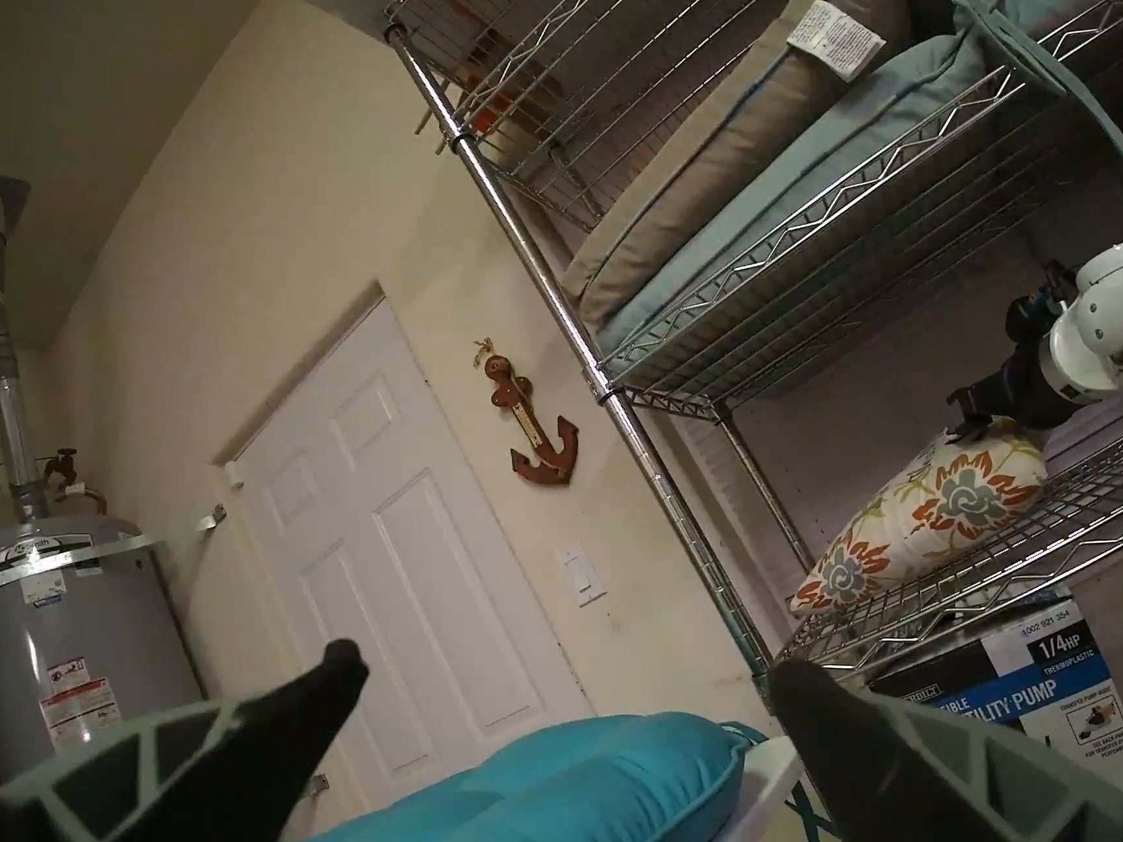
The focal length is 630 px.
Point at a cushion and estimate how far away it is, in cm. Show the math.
Location: (959, 494)
Edges: (880, 492), (946, 562)
Apparent size = √((946 − 880)² + (562 − 492)²) = 96 px
Actual size ≈ 9.8 cm
Distance from the camera = focal length × actual size / apparent size = 630 × 9.8 / 96 = 64.3 cm
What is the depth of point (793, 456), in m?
1.153
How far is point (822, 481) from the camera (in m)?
1.129
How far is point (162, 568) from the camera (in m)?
2.111
